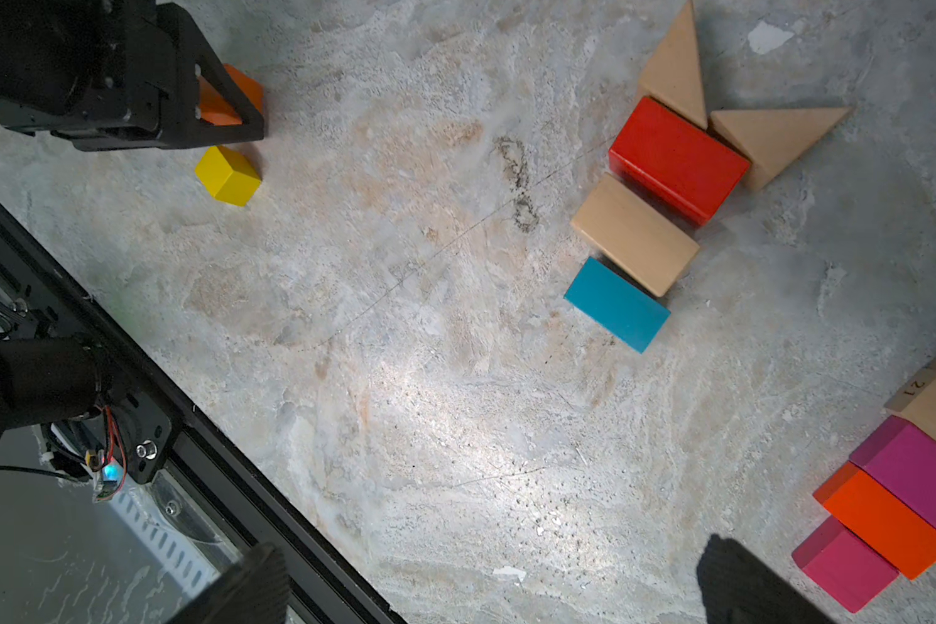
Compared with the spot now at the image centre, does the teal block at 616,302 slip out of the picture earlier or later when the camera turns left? Earlier
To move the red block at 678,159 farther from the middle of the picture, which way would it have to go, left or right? Right
